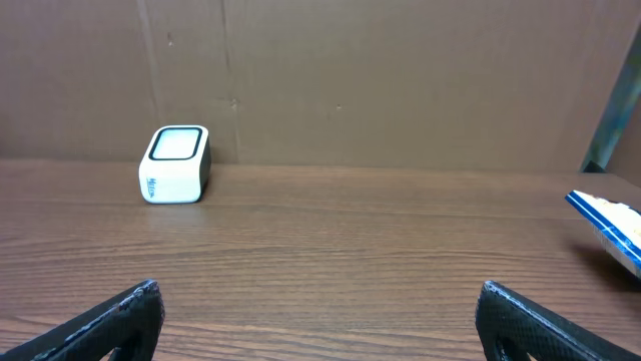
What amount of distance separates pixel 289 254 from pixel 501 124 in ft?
1.507

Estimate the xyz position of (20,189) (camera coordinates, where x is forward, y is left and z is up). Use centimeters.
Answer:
(54.1, 50.0, -1.7)

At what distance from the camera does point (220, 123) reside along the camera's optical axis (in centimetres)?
61.5

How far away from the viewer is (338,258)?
390 mm

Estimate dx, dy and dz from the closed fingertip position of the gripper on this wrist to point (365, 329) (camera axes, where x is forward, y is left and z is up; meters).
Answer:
(0.203, -0.044, -0.103)

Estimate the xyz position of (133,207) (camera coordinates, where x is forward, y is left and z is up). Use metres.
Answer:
(0.490, 0.279, -0.042)

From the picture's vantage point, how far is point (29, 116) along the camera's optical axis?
0.627 metres

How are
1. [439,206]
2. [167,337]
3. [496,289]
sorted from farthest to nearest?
[439,206], [167,337], [496,289]

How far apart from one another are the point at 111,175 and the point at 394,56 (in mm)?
545

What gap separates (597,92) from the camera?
0.559m

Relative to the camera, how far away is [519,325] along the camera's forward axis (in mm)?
75

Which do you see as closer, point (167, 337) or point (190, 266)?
point (167, 337)

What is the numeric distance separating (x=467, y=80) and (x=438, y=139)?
0.113 m

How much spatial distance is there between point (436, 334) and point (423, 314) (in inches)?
0.94

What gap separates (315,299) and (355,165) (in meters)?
0.350

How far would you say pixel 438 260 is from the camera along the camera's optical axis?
15.28 inches

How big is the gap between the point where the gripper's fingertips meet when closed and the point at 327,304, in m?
0.248

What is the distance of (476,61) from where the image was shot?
1.792ft

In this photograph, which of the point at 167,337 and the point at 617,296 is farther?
the point at 617,296

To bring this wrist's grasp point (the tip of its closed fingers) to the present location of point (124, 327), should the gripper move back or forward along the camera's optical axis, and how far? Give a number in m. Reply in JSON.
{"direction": "back", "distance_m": 0.018}

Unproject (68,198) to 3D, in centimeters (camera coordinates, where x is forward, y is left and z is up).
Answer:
(51.4, 39.8, -3.0)

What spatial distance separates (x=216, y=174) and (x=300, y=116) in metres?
0.188

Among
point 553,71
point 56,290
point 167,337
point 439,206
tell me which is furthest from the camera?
point 553,71

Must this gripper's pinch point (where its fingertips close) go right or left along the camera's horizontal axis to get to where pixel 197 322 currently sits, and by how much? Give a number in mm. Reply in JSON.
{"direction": "left", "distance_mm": 112}

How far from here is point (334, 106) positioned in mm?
590

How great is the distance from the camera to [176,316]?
30.9 centimetres
